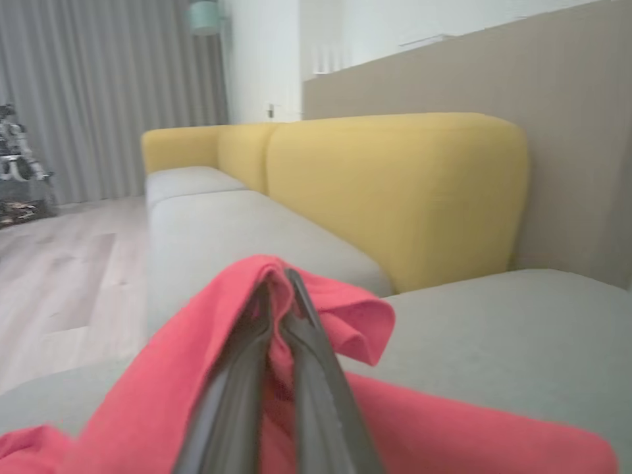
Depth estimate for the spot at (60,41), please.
270.7 centimeters

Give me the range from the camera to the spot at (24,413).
33.8 centimeters

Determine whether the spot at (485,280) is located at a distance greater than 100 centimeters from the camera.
no

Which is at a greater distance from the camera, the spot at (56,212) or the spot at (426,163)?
the spot at (56,212)

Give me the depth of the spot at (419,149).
76.0 centimeters

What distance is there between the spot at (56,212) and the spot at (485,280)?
329.4 centimeters

